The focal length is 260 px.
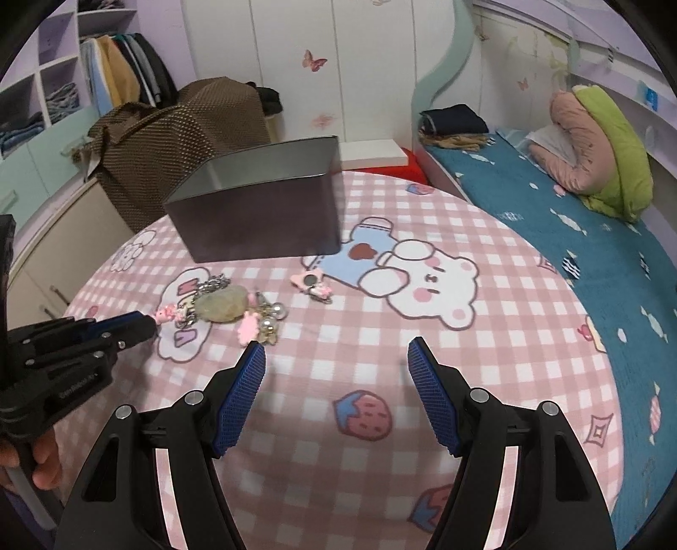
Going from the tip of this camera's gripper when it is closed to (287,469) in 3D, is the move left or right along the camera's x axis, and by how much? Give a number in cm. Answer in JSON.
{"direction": "left", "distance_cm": 2.4}

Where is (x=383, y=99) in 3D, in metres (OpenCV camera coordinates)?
(0.266, -0.979, 1.145)

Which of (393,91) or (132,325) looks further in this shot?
(393,91)

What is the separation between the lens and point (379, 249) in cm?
20.6

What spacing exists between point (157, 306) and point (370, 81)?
56.05 inches

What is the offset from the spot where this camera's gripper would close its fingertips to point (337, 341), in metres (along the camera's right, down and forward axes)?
(0.001, 0.000, 0.027)

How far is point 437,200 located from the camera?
24.6 cm

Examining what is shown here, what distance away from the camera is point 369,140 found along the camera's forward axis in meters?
1.32

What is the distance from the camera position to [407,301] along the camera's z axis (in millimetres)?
169

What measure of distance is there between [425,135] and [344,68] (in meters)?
0.55

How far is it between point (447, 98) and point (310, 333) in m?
1.54

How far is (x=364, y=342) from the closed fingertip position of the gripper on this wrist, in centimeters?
3.0

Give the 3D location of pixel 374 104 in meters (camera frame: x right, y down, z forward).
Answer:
(0.221, -0.955, 1.166)

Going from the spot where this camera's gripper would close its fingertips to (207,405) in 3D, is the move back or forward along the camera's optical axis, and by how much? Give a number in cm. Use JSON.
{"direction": "back", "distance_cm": 5.9}

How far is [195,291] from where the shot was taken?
200mm

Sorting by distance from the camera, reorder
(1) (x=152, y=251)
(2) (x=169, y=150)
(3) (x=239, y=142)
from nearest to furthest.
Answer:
1. (1) (x=152, y=251)
2. (2) (x=169, y=150)
3. (3) (x=239, y=142)

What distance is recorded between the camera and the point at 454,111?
1.01m

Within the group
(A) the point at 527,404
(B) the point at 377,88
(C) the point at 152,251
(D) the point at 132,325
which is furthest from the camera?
(B) the point at 377,88

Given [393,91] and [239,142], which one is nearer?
[239,142]

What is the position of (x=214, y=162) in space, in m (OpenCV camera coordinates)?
(-0.129, -0.129, 0.241)

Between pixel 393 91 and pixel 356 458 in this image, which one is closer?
pixel 356 458

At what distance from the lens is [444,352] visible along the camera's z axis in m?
0.14

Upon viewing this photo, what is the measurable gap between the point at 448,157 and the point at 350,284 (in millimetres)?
1100

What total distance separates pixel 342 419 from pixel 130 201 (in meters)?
1.04

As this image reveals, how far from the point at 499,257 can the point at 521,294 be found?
0.04 meters

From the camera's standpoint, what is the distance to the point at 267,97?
979 millimetres

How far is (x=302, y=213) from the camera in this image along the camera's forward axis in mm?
182
